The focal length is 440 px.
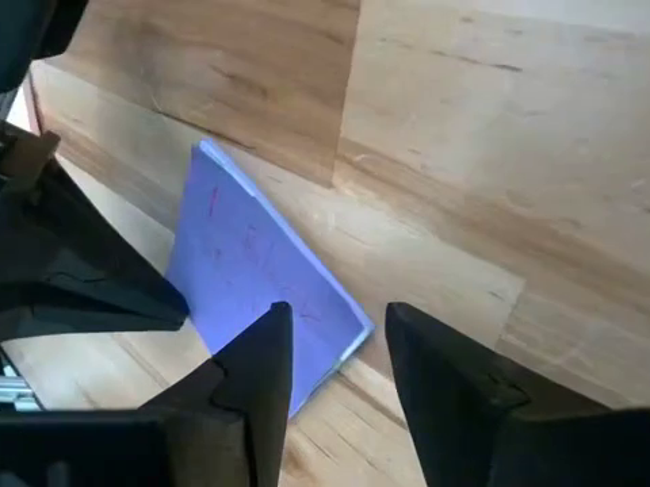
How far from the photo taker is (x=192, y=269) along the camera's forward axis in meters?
0.166

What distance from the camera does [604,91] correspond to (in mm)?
72

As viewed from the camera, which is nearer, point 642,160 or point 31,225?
point 642,160

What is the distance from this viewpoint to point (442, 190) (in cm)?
9.4

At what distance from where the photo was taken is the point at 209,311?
6.58 inches

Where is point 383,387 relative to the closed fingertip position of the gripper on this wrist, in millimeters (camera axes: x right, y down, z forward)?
(10, 21, 12)

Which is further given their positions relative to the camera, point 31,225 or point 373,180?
point 31,225

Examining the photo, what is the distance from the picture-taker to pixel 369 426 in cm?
13.0

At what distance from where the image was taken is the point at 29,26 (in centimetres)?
9.9

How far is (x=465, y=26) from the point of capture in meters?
0.081

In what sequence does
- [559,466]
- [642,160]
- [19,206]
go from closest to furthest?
[559,466], [642,160], [19,206]

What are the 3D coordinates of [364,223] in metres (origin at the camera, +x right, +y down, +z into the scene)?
(0.010, -0.005, 0.109)

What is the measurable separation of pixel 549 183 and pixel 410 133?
0.095ft

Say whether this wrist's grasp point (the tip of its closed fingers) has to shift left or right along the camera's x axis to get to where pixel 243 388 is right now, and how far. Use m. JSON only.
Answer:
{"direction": "left", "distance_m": 0.018}

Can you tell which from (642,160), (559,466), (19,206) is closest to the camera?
(559,466)

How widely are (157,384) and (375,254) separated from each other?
0.539 feet

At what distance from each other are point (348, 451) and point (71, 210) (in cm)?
12.6

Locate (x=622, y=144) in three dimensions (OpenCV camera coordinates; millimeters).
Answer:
(48, -16, 72)

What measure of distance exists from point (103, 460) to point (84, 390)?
12.97 inches

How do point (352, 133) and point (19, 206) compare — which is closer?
point (352, 133)

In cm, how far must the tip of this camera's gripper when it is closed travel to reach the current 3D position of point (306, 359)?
3.6

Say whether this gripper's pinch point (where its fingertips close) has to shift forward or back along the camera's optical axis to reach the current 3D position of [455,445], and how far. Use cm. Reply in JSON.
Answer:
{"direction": "back", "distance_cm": 3.5}

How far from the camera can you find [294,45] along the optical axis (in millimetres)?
106

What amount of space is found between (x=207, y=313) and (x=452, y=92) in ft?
0.399

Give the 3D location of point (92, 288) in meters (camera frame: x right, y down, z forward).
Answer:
(-0.084, 0.016, 0.155)

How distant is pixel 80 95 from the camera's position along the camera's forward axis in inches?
7.24
